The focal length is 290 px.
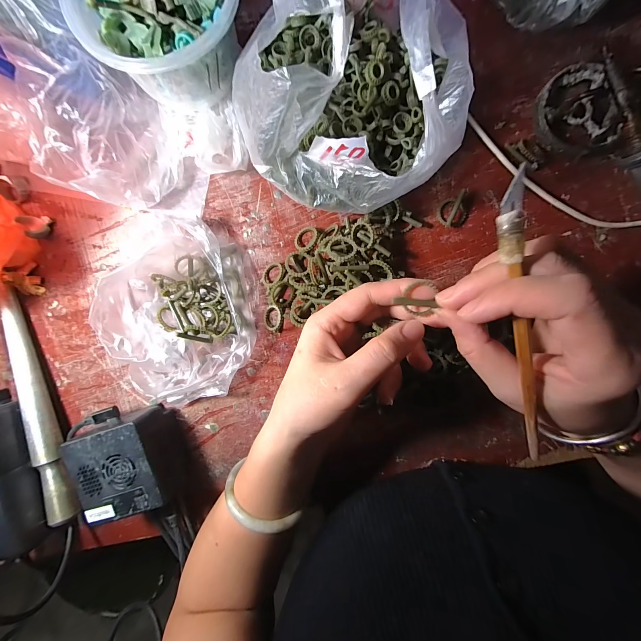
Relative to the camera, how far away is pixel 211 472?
285 mm

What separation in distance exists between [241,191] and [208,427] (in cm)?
22.7

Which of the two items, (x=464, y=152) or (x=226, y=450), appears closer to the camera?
(x=464, y=152)

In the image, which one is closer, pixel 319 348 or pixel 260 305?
pixel 319 348

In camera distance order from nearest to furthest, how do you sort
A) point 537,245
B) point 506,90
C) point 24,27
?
point 537,245 < point 24,27 < point 506,90

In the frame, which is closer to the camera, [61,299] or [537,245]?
[537,245]

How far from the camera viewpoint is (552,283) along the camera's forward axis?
0.121 meters

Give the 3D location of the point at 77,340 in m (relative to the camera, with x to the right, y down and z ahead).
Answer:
(-0.240, 0.020, 0.283)

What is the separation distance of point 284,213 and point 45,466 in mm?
320

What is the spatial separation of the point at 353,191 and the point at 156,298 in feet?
0.649

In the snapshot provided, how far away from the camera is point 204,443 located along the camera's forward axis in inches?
11.13

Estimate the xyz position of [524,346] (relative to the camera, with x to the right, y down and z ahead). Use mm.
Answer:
(104, 13, 146)

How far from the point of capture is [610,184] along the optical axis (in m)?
0.241

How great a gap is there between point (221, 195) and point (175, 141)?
5.3 centimetres

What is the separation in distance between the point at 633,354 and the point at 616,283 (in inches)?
7.28

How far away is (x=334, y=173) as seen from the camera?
0.203 meters

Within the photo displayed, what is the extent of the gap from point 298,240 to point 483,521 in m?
0.246

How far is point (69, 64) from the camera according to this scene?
202 mm

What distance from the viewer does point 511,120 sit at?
240 mm

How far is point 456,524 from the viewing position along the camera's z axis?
18.3cm

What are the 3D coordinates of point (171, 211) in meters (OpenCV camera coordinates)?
(-0.137, -0.100, 0.262)

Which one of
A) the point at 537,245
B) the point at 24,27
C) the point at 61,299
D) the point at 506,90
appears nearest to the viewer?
the point at 537,245

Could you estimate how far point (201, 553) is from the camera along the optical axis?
0.787 ft
